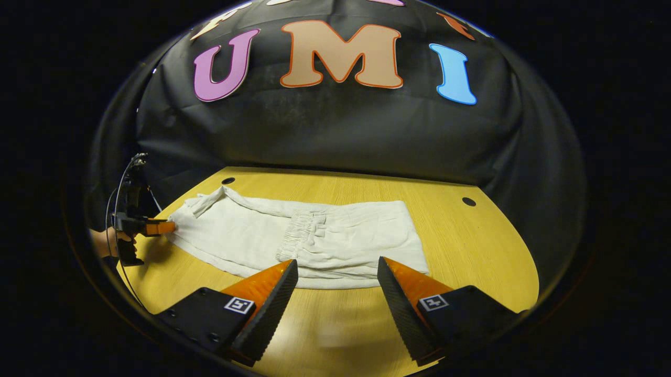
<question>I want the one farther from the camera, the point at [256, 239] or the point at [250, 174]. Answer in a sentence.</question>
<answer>Out of the point at [256, 239] and the point at [250, 174], the one further from the camera is the point at [250, 174].</answer>
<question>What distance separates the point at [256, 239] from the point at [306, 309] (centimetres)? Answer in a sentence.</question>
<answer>A straight line from the point at [256, 239] to the point at [306, 309] would be 18.4 centimeters long.</answer>
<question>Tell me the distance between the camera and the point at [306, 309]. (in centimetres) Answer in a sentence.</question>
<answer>The picture puts the point at [306, 309] at a depth of 18.3 centimeters.</answer>
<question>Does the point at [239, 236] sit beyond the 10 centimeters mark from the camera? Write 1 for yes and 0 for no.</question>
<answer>1</answer>
